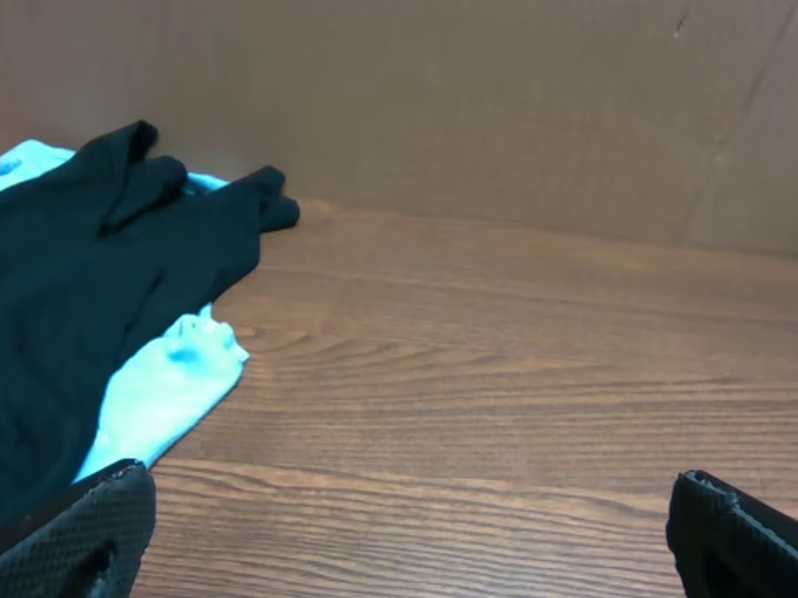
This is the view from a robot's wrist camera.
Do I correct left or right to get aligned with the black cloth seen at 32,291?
I'd say left.

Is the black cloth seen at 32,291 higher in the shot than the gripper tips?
Yes.

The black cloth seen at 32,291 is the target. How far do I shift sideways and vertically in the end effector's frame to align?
Shift 24.3cm left and 7.2cm down.

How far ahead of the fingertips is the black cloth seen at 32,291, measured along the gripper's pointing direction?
Around 23.6cm to go.

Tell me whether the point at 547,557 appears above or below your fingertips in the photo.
The point at 547,557 appears below the fingertips in the photo.

